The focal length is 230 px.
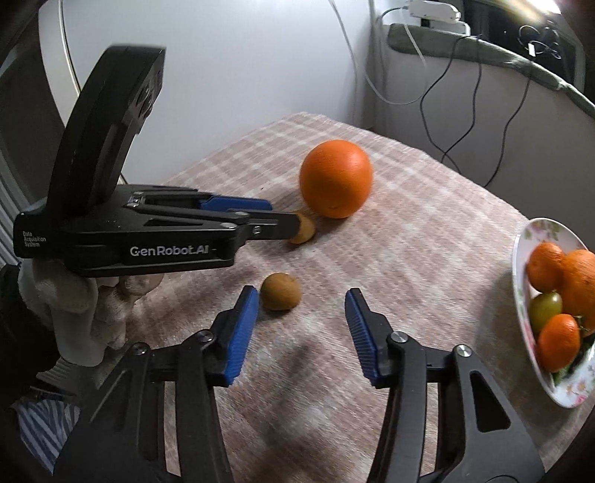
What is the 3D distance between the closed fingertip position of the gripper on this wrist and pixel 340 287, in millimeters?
40

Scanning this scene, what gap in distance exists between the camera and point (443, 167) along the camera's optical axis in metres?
0.240

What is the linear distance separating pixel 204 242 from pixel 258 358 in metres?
0.086

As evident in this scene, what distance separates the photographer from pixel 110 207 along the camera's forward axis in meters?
0.084

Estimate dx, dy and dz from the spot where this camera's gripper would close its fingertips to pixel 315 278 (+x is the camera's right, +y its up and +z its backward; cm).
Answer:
(1.1, 0.4, -3.7)

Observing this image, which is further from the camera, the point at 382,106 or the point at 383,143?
the point at 382,106

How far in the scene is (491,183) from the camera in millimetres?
395

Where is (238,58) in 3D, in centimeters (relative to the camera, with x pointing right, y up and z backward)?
(-9.9, 28.7, -28.4)

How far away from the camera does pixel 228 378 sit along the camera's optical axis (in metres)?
0.064

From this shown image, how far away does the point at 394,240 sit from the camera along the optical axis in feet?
0.584

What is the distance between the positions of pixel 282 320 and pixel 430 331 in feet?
0.332

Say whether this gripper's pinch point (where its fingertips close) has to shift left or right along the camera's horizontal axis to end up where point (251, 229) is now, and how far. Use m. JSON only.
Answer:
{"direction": "left", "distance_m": 0.028}

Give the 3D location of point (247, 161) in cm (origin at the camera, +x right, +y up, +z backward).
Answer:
(-6.9, 9.7, -29.1)

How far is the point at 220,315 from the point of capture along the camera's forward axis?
3.65 inches

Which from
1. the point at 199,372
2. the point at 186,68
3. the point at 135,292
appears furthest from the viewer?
the point at 186,68

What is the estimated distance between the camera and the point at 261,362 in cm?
12.6

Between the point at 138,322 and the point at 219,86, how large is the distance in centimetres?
34.6

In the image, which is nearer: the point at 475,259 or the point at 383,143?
the point at 475,259

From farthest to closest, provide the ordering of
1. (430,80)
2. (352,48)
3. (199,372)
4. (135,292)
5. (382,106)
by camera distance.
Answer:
(382,106), (352,48), (430,80), (135,292), (199,372)

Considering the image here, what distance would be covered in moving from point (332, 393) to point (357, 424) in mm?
26

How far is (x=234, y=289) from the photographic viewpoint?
0.164 metres

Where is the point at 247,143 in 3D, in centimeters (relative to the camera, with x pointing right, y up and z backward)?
(-7.9, 13.9, -32.8)

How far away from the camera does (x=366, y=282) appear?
0.158m

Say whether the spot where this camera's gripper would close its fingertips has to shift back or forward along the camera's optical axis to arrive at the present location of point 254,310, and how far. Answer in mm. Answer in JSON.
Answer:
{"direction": "back", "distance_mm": 18}

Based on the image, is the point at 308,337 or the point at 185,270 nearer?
the point at 185,270

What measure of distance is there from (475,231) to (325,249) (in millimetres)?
146
